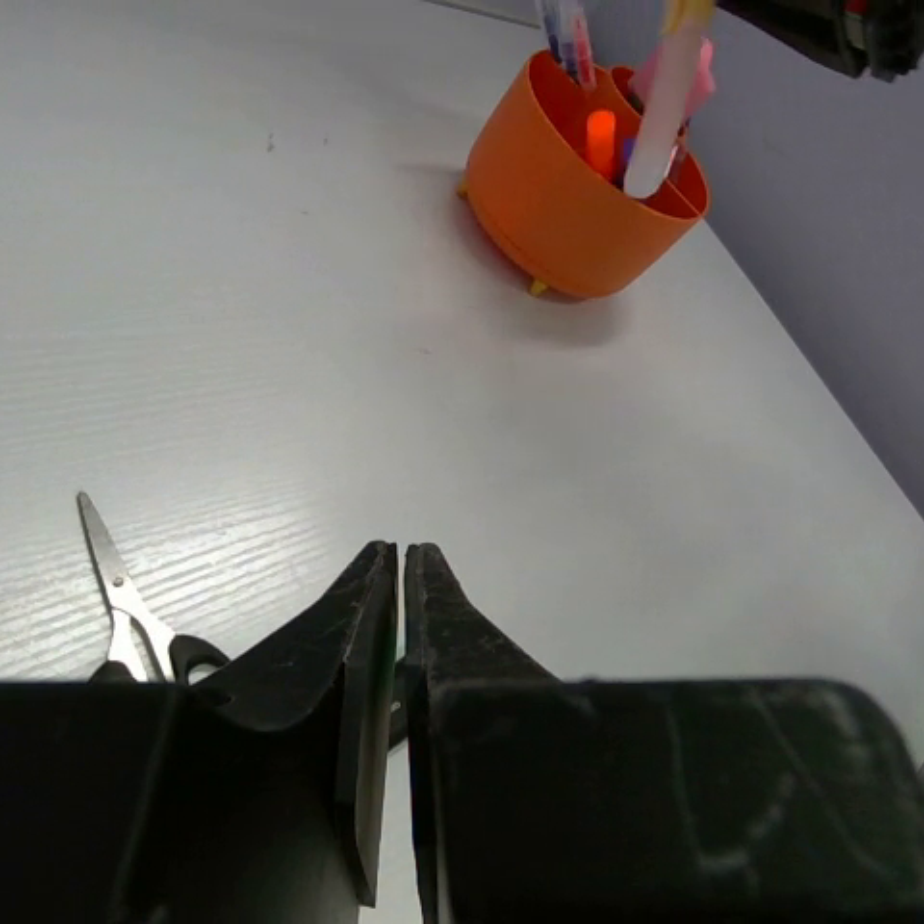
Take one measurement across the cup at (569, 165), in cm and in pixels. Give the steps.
Actual size ≈ 13.8 cm
Endpoints: (502, 95), (657, 258)
Apparent size = √((657 - 502)² + (258 - 95)²) = 225 px
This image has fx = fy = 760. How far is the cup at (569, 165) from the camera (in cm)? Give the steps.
Depth = focal length × actual size / apparent size = 760 × 13.8 / 225 = 46.6 cm
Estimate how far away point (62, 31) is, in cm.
40.3
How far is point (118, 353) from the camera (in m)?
0.318
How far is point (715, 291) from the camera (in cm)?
65.8
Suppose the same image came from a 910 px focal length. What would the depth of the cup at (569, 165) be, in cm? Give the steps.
Depth = focal length × actual size / apparent size = 910 × 13.8 / 225 = 55.8 cm
